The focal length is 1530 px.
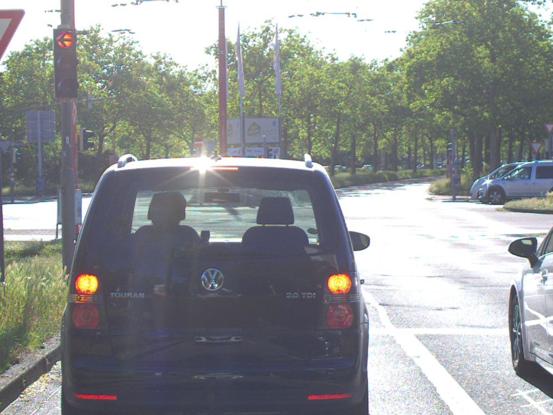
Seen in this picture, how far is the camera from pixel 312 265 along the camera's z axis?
317 inches

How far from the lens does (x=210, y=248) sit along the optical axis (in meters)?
9.84

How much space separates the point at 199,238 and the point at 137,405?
1.97m

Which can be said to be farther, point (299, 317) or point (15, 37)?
point (15, 37)

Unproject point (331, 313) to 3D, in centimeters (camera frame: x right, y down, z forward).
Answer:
(29, 55, 804)

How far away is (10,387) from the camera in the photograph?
1016 centimetres

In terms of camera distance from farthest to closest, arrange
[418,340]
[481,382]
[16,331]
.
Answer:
1. [418,340]
2. [16,331]
3. [481,382]

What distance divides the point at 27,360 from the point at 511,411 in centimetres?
367

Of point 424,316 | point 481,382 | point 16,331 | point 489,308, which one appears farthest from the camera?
point 489,308

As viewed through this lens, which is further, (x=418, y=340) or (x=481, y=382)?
(x=418, y=340)

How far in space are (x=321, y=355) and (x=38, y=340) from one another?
4887mm

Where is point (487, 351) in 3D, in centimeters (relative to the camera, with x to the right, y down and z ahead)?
(186, 126, 1351)

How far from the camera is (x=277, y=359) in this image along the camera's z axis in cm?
795

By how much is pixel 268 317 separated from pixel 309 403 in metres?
0.50

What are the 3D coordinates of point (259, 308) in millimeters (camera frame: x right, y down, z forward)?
(-90, 530, 8045)

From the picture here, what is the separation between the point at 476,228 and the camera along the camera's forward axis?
1636 inches

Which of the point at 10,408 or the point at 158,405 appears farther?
the point at 10,408

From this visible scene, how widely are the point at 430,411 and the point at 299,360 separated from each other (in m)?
2.30

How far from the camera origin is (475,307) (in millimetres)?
18006

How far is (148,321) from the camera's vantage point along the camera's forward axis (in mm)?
8014

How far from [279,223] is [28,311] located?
6148 millimetres

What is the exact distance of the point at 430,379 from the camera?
11491mm

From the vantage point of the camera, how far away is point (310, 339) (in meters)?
8.07
